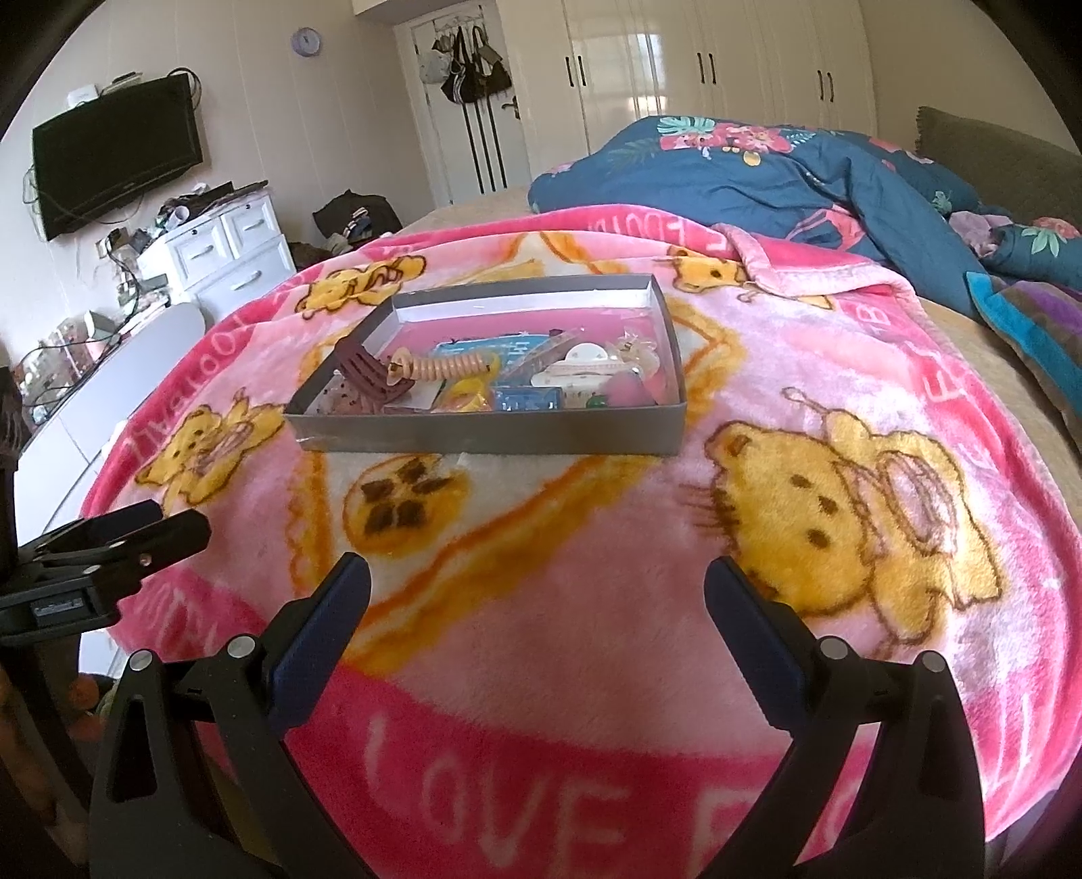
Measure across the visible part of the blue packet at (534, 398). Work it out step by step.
Real span ≈ 4.5 cm
Edges: (493, 398), (562, 398)
Span in pixels = 562 − 493 = 69 px
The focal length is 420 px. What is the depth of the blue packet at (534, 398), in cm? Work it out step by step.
Depth = focal length × real span ÷ span in pixels = 420 × 4.5 ÷ 69 = 27.4 cm
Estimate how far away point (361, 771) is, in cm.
12.8
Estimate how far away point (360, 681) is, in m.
0.161
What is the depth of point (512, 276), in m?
0.537
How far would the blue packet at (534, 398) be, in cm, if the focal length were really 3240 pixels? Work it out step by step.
Depth = focal length × real span ÷ span in pixels = 3240 × 4.5 ÷ 69 = 211.3 cm
